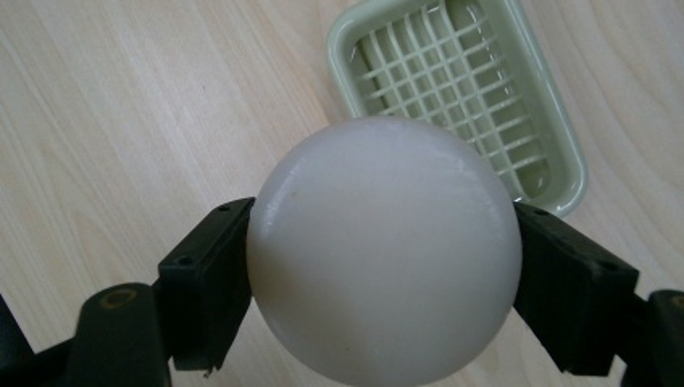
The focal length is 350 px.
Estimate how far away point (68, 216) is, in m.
0.201
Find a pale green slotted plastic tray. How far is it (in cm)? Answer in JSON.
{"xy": [436, 60], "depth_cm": 16.3}
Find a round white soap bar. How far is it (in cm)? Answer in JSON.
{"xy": [383, 237], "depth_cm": 7.6}
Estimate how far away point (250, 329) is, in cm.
19.9
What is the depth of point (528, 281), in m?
0.083
